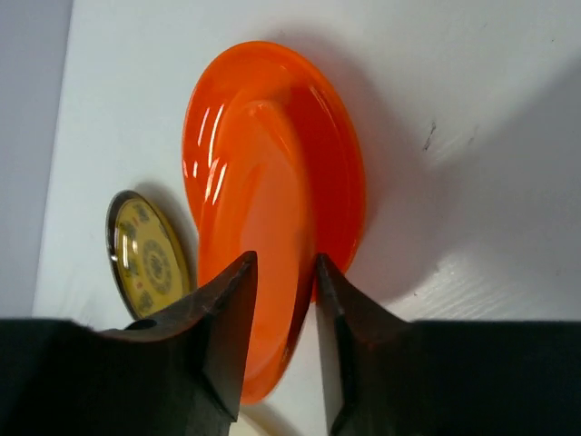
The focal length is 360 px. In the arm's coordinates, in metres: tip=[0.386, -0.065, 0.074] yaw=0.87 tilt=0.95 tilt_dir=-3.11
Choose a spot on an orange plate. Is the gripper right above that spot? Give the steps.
Orange plate: at (273, 170)
Going straight down, the gripper lands at: (334, 244)
Gap right in the image ≈ -0.031 m
Gap up in the image ≈ 0.034 m
Image right, in the arm's axes = (cos(yaw), sin(yaw)) = (cos(0.87), sin(0.87)) = (0.645, 0.764)
Image up, in the arm's axes = (-sin(yaw), cos(yaw)) = (-0.764, 0.645)
Move = gap right × image right + gap up × image up = -0.031 × (0.645, 0.764) + 0.034 × (-0.764, 0.645) = (-0.046, -0.002) m
New position = tip + move = (0.386, -0.065) + (-0.046, -0.002) = (0.340, -0.067) m
Length of the move = √((-0.046)² + (-0.002)²) = 0.046 m
Lined up (within 0.02 m)? 0.046 ≥ 0.02, so no
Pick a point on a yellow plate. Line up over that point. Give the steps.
Yellow plate: at (146, 254)
Going straight down, the gripper lands at: (334, 244)
Gap right in the image ≈ -0.243 m
Gap up in the image ≈ -0.066 m
Image right, in the arm's axes = (cos(yaw), sin(yaw)) = (cos(0.87), sin(0.87)) = (0.645, 0.764)
Image up, in the arm's axes = (-sin(yaw), cos(yaw)) = (-0.764, 0.645)
Move = gap right × image right + gap up × image up = -0.243 × (0.645, 0.764) + (-0.066) × (-0.764, 0.645) = (-0.106, -0.228) m
New position = tip + move = (0.386, -0.065) + (-0.106, -0.228) = (0.280, -0.293) m
Length of the move = √((-0.106)² + (-0.228)²) = 0.251 m
Lined up before moving (within 0.02 m)? 0.251 ≥ 0.02, so no
